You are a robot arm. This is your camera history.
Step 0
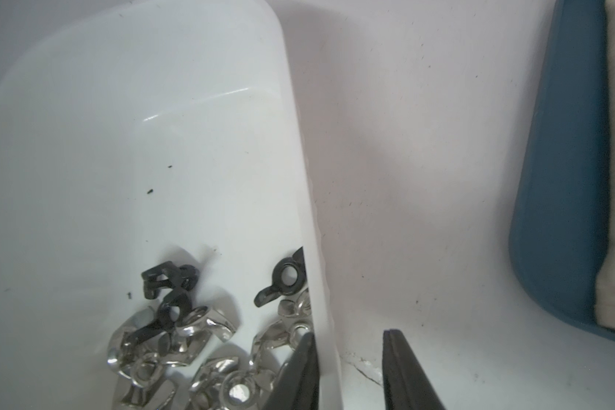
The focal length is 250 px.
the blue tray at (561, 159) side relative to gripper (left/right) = right
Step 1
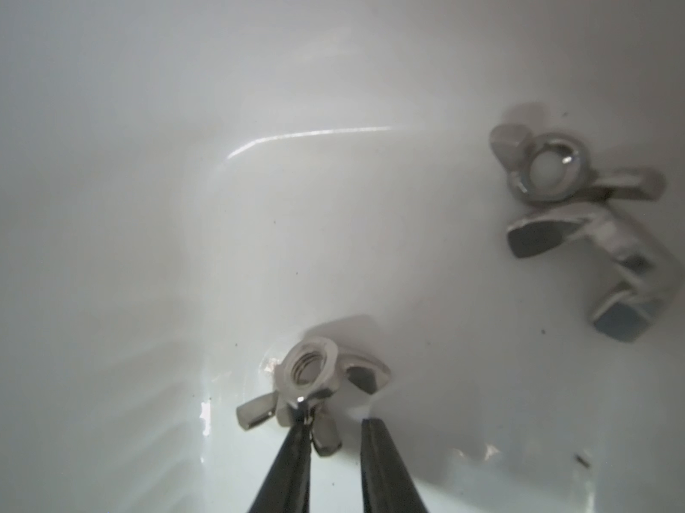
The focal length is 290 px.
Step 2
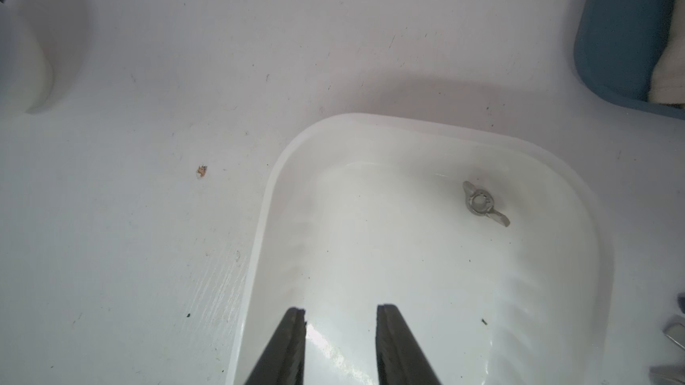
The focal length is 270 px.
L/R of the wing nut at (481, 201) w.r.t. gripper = right
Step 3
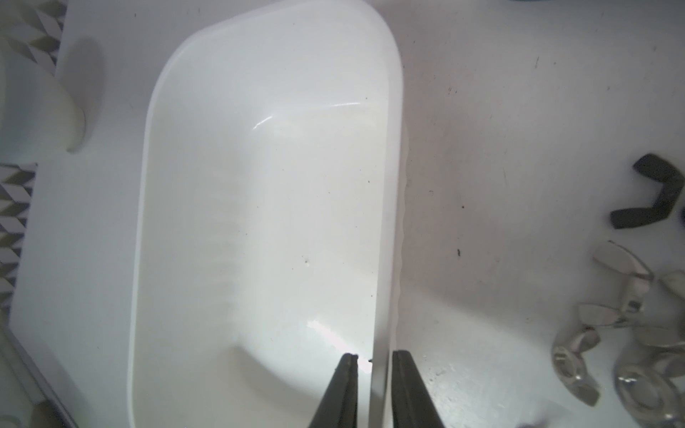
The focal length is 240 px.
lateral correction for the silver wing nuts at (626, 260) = right
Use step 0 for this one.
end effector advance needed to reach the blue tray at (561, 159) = 77 mm
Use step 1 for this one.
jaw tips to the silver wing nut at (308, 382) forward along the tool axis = 8 mm
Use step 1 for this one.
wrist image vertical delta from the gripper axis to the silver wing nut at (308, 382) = up 12 mm
